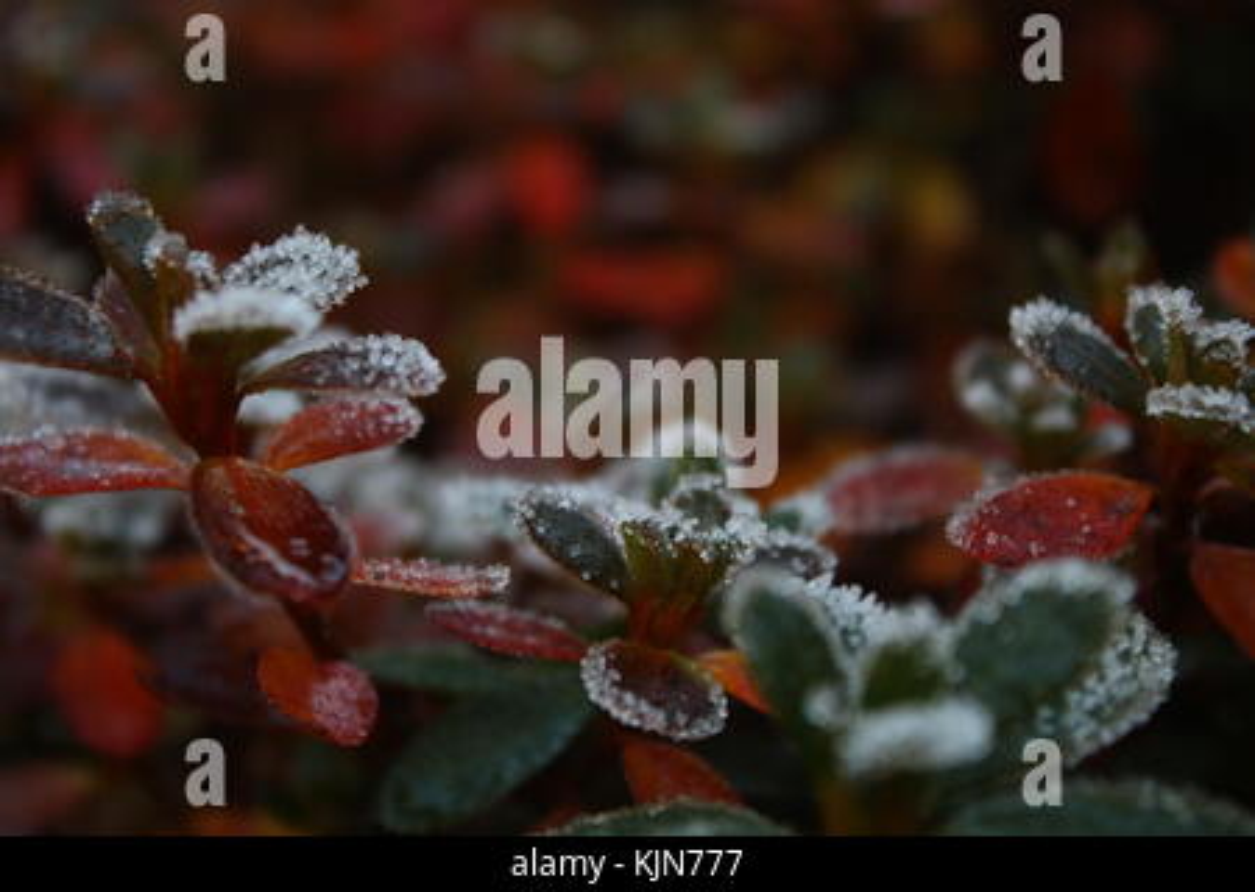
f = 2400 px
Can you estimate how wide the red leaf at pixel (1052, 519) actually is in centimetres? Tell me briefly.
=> Side to side, the width of the red leaf at pixel (1052, 519) is about 0.8 cm.
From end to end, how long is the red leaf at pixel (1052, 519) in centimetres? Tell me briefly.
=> The span of the red leaf at pixel (1052, 519) along its longest direction is 1.9 cm.
